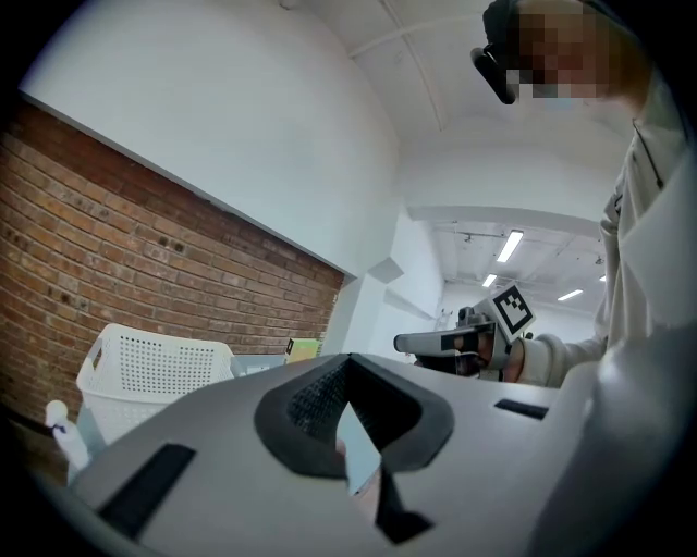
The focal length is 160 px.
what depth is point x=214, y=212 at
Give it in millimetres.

586 millimetres

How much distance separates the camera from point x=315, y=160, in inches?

31.5 inches

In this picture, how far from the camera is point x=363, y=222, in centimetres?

123.9 centimetres

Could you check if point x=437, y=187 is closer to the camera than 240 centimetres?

Yes

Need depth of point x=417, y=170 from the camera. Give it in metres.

1.404 metres

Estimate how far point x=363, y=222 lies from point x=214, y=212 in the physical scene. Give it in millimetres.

975 millimetres

